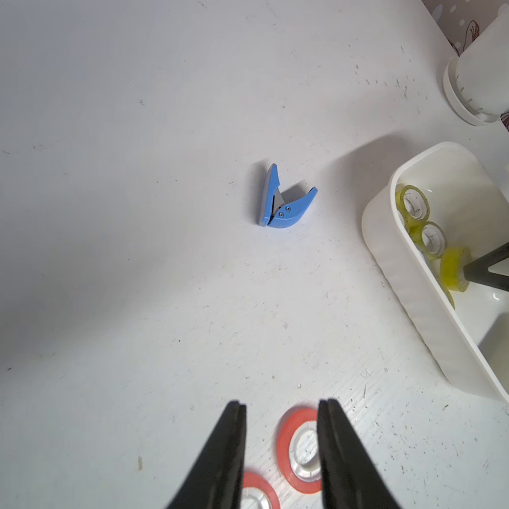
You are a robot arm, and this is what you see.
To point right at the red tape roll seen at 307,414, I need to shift two centimetres right and fourteen centimetres down.
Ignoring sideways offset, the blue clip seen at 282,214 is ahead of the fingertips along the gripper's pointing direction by nineteen centimetres.
